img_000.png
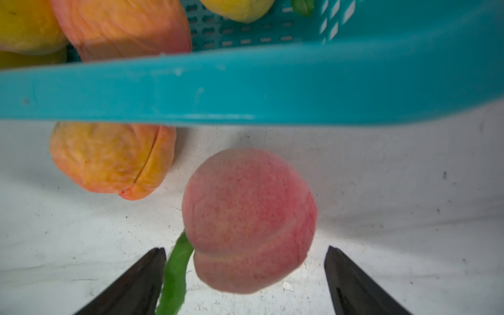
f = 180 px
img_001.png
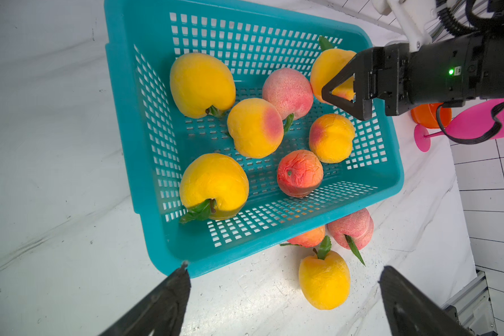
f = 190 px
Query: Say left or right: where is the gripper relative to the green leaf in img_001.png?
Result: left
